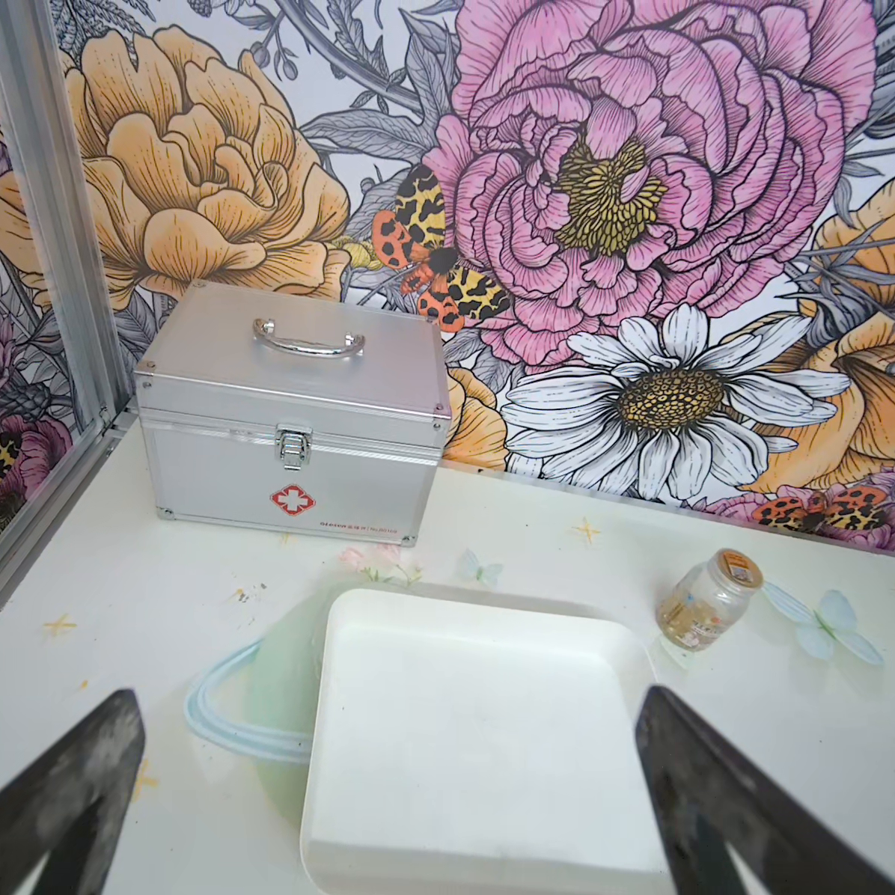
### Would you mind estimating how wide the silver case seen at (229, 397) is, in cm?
Around 24.9 centimeters across.

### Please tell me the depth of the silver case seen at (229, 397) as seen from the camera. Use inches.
It's roughly 15.7 inches from the lens.

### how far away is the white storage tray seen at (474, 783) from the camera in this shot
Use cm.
It's 36.8 centimeters away.

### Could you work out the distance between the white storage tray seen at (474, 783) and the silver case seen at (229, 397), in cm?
They're about 32.9 centimeters apart.

